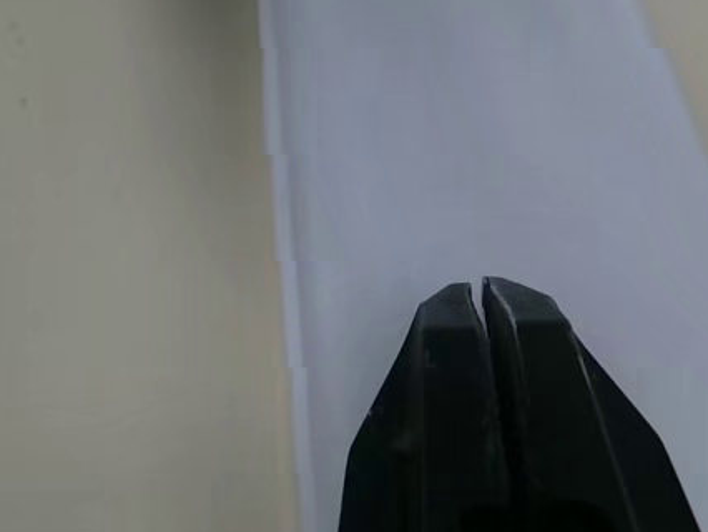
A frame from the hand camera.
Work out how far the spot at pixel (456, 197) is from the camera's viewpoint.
It's about 11 cm away.
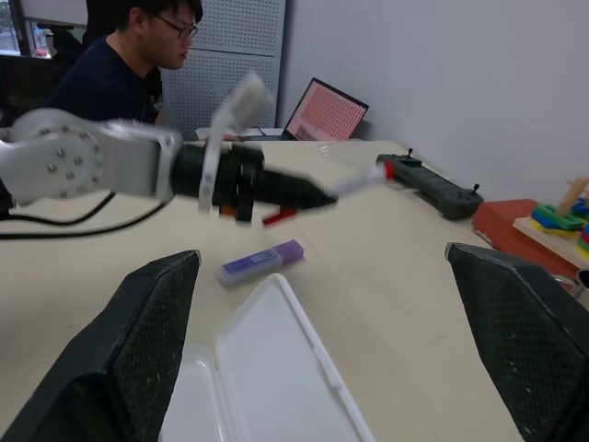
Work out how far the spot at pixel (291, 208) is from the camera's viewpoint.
It's about 33 cm away.
